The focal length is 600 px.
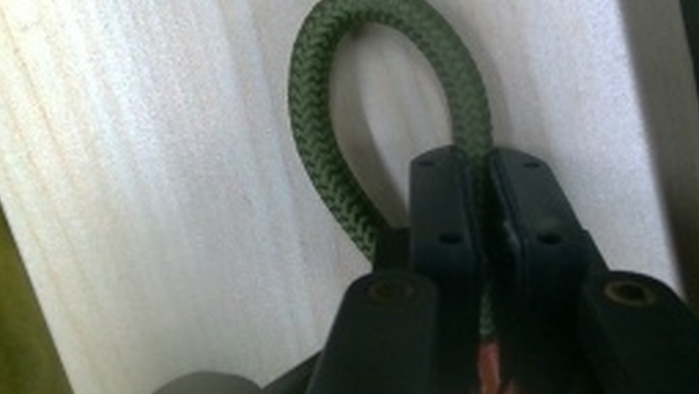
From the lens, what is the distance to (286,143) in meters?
0.11

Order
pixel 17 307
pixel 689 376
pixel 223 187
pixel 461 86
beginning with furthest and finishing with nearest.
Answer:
1. pixel 17 307
2. pixel 223 187
3. pixel 461 86
4. pixel 689 376

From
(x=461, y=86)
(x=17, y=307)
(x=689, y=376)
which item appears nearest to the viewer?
(x=689, y=376)

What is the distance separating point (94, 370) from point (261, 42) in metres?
0.08

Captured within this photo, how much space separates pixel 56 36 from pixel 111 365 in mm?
67

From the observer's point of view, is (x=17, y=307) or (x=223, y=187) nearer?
(x=223, y=187)

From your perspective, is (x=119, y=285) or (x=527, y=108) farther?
(x=119, y=285)

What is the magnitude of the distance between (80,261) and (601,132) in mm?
104

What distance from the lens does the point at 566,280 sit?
71 millimetres

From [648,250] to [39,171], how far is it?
0.12m

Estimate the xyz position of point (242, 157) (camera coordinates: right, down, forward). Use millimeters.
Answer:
(-20, -8, 115)

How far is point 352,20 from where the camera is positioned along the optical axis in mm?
91

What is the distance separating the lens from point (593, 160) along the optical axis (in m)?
0.10

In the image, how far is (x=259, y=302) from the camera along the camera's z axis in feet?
0.40

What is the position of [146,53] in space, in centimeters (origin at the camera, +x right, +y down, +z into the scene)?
(-3.7, -2.7, 11.4)

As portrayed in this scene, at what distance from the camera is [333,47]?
3.83 inches

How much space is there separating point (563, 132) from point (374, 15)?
41 mm

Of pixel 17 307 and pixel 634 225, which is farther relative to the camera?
pixel 17 307

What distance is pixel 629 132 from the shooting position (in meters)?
0.10

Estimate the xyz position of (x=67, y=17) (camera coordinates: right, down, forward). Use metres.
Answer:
(-0.052, -0.034, 0.115)

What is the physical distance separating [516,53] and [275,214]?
0.178 ft

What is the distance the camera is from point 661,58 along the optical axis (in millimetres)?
95

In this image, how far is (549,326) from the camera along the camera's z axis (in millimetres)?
74
